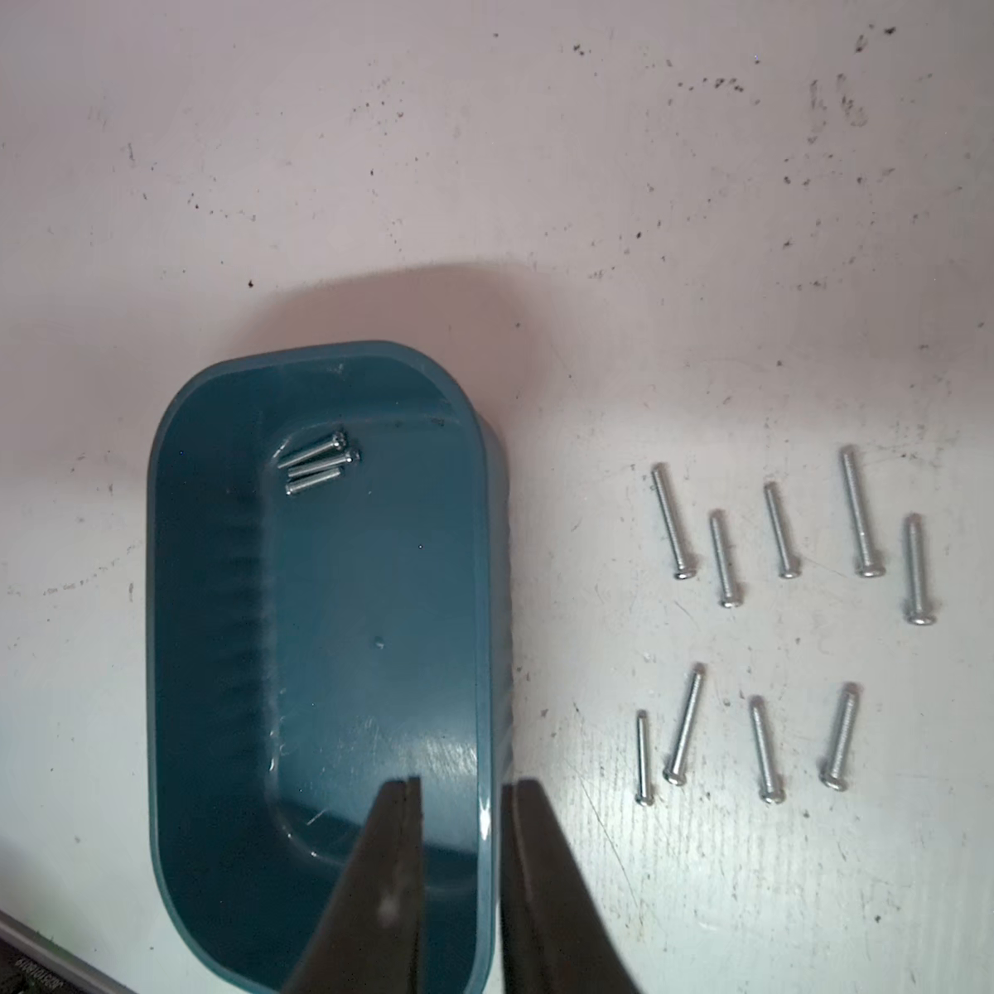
[request] Would the gripper have to move left or right to meet the long thin silver screw at [870, 567]?
[reply] right
[request] What distance separates the long thin silver screw at [870, 567] from the camera (cm)? Leave out the unit.
[reply] 20.2
